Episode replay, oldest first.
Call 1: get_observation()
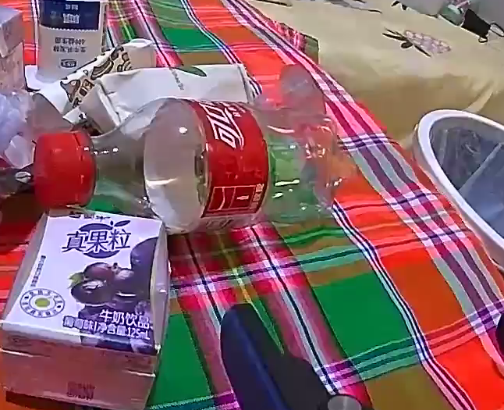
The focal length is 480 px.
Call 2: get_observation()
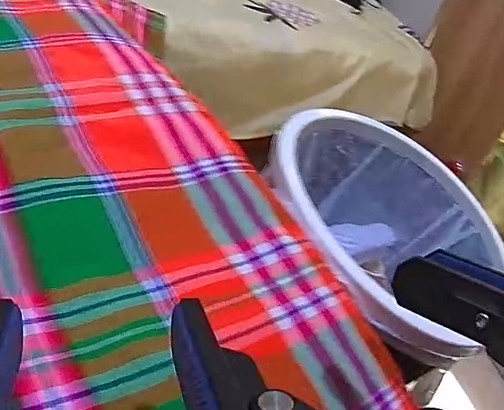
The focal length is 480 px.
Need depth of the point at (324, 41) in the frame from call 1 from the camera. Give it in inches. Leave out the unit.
30.0
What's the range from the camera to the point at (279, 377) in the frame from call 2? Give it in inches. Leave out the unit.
8.0
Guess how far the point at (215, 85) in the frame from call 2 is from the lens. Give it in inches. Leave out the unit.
27.9
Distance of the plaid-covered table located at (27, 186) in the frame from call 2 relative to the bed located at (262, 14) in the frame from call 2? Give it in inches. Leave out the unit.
27.7
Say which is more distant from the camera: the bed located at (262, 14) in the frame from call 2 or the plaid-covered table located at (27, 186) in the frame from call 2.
bed
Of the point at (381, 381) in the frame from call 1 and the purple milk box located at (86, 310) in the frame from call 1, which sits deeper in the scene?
point at (381, 381) in the frame from call 1
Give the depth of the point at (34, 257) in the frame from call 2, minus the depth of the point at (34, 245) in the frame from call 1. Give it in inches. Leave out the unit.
1.1
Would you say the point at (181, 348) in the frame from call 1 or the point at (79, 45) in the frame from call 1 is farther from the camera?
point at (79, 45) in the frame from call 1
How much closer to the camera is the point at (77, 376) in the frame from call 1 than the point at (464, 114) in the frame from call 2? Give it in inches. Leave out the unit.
38.3
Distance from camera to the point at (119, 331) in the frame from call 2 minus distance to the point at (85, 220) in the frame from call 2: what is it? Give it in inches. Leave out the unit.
-1.2
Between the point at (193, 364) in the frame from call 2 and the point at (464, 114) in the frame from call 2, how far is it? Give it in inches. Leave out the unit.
46.7
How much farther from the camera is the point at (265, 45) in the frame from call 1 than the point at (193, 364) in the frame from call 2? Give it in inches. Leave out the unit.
13.3
